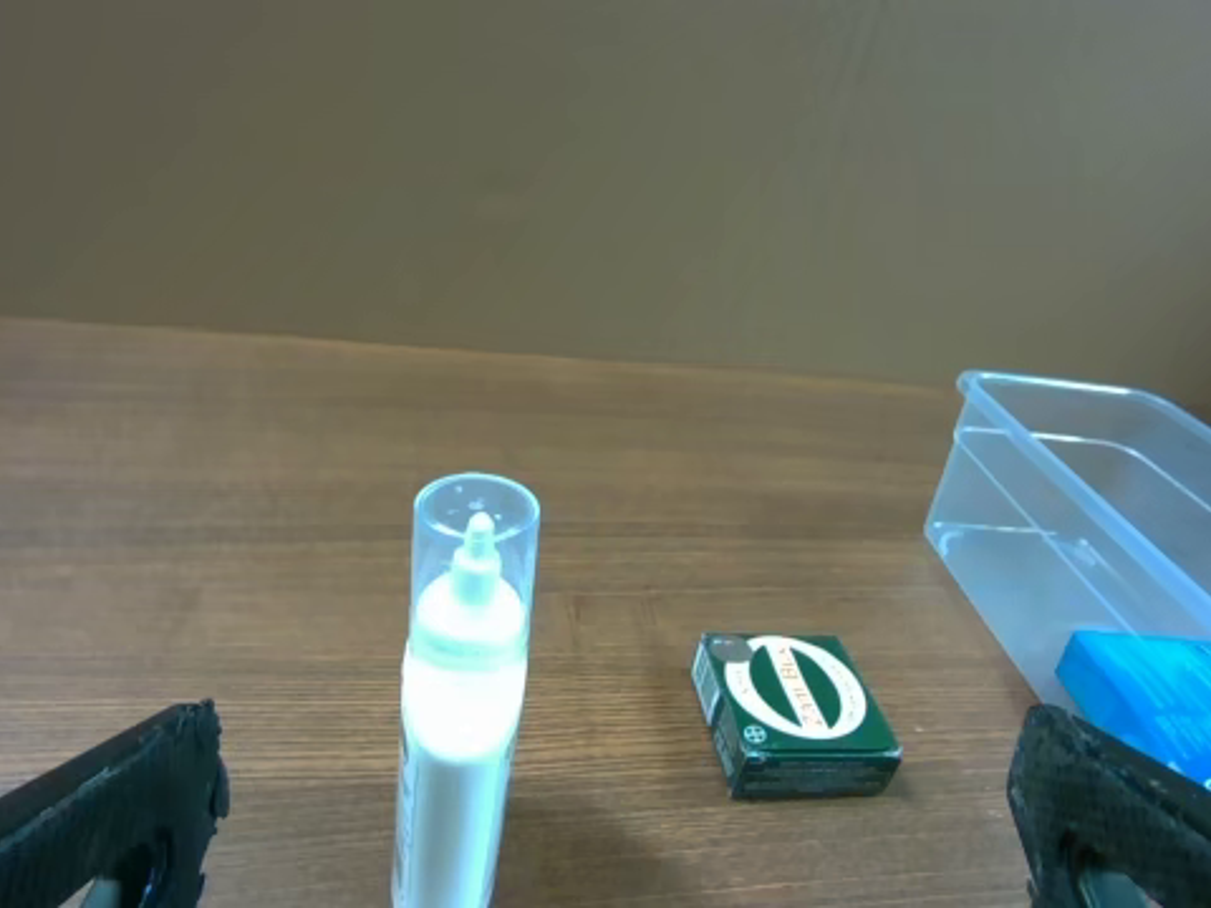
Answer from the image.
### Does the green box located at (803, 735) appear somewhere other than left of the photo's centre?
Yes

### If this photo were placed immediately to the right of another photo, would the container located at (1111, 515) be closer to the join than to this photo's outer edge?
No

